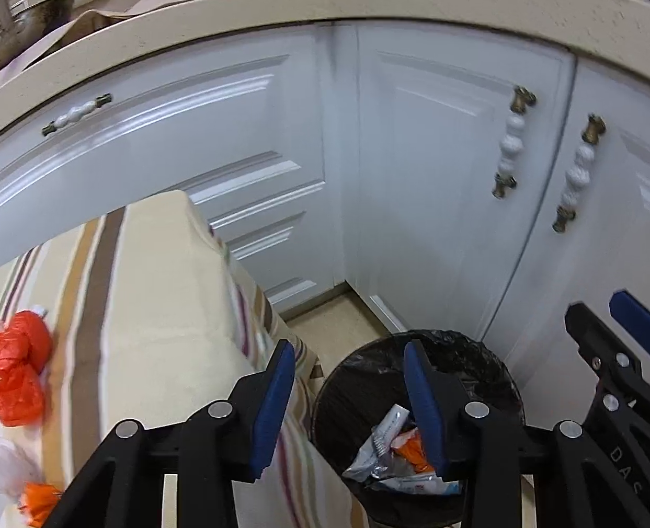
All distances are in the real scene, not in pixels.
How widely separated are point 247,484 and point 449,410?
0.352 ft

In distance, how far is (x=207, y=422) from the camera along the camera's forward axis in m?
0.074

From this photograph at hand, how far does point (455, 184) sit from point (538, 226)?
4.86 inches

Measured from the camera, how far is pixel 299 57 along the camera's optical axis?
451 millimetres

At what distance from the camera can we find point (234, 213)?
57.8 centimetres

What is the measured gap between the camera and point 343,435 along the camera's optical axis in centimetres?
39.8

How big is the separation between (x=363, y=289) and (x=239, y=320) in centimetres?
57.8

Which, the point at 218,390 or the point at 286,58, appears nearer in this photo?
the point at 218,390

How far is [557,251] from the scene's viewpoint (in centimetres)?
27.5

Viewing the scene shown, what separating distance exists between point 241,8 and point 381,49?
8.36 inches

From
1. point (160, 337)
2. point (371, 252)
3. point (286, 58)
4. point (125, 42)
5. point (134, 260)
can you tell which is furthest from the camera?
point (371, 252)

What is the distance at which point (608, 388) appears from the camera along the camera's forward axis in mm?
77

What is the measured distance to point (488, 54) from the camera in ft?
0.800

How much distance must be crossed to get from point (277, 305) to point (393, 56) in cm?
60.3

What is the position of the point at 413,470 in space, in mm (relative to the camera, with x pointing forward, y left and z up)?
(365, -116, -284)

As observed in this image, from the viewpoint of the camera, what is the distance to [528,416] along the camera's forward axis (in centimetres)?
39.3

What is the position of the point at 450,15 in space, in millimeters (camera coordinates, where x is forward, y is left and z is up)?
(237, -120, 254)

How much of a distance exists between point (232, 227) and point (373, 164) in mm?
282

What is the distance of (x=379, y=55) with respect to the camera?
0.390 meters

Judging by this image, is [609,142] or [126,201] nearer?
[609,142]

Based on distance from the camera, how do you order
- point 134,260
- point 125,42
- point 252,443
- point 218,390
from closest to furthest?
1. point 252,443
2. point 218,390
3. point 134,260
4. point 125,42

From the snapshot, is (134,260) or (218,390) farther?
(134,260)

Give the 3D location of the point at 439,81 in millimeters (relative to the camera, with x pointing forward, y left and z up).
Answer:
(322, -131, 218)
